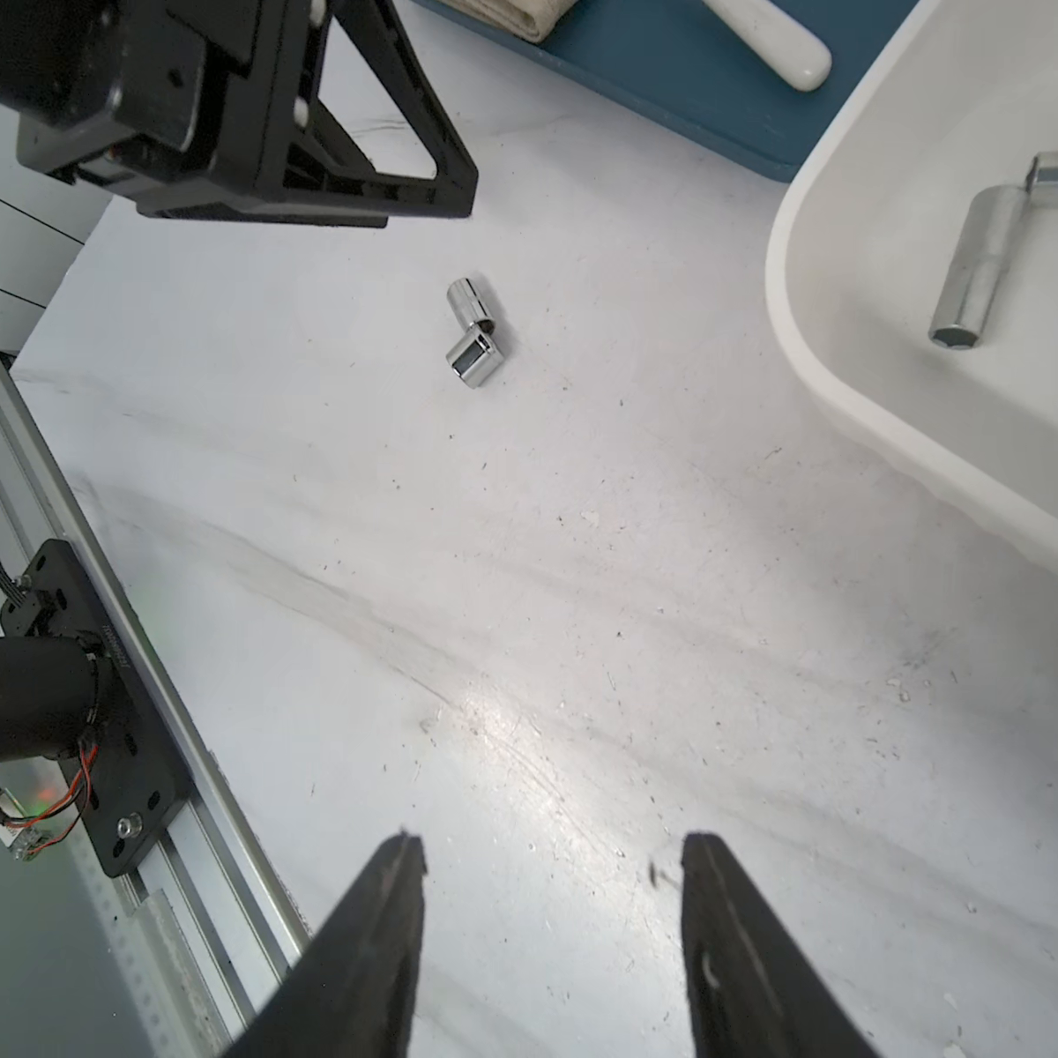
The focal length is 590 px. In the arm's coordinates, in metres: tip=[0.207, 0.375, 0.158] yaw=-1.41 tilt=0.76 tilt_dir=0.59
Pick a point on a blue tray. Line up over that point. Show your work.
Blue tray: at (653, 53)
Where the gripper would land: (697, 753)
Gap right in the picture ≈ -0.004 m
Gap up in the picture ≈ 0.291 m
Picture right, in the arm's axes = (cos(yaw), sin(yaw)) = (cos(-1.41), sin(-1.41)) = (0.160, -0.987)
Picture up, in the arm's axes = (-sin(yaw), cos(yaw)) = (0.987, 0.160)
Move = gap right · picture right + gap up · picture up = -0.004 · (0.160, -0.987) + 0.291 · (0.987, 0.160) = (0.287, 0.051) m
Target = tip + move = (0.207, 0.375) + (0.287, 0.051) = (0.494, 0.426) m
Distance to move = √(0.287² + 0.051²) = 0.291 m
Lined up before moving (within 0.02 m)? 0.291 ≥ 0.02, so no
